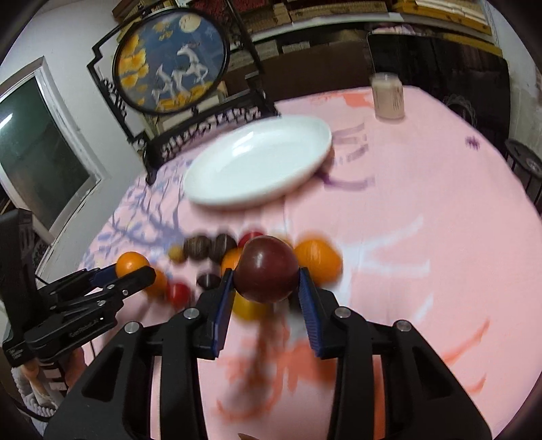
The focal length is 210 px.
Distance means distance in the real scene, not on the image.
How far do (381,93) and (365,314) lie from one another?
37.1cm

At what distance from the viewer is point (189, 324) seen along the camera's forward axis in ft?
0.218

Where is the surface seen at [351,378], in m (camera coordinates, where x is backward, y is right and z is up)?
(-0.042, 0.023, -0.044)

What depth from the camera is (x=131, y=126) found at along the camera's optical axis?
1.147 m

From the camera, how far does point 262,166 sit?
1.090ft

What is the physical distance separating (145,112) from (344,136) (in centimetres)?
47.8

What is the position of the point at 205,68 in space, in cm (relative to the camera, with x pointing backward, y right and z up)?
(-39.2, -15.4, 37.4)

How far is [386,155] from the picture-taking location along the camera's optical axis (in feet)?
0.847

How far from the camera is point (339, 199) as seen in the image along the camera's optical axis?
23.4 centimetres

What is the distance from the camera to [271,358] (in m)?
0.142

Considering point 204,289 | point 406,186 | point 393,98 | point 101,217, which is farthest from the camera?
point 101,217

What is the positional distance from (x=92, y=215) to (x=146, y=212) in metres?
1.013

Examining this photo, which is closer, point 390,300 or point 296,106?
point 390,300

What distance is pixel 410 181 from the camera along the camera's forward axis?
8.31 inches

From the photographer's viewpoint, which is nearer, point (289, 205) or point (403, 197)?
point (403, 197)

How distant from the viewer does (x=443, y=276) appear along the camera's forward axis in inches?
5.06

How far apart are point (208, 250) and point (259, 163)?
177 millimetres

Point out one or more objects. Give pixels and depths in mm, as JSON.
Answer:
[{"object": "orange fruit", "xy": [132, 263], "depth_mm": 167}, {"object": "black stand", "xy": [171, 56], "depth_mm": 344}, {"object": "dark red fruit", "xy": [266, 273], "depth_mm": 105}]
